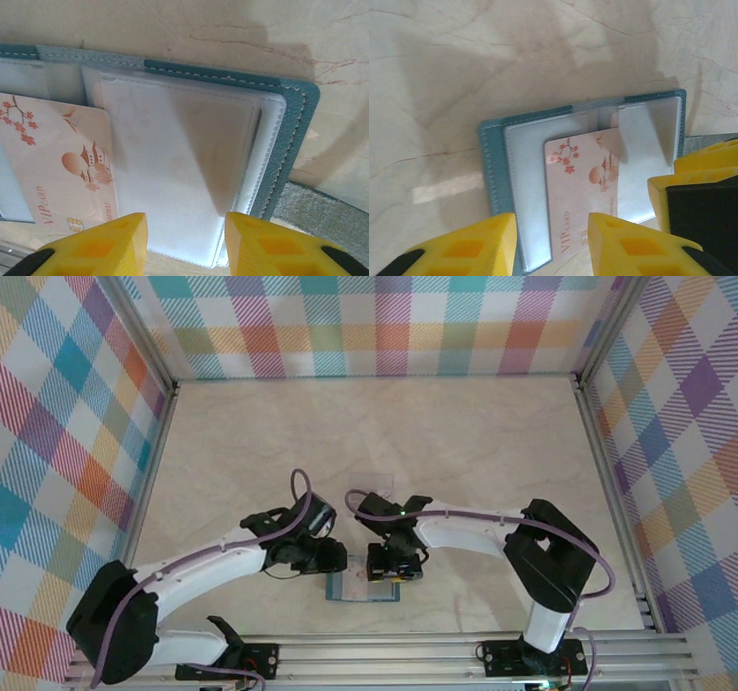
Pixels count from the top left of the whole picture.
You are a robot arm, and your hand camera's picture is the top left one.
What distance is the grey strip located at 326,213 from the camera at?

Roughly 0.095 metres from the viewpoint.

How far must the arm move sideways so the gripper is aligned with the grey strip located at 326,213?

Should be 0.060 metres right.

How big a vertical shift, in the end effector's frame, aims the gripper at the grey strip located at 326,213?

Go 0.002 metres up.

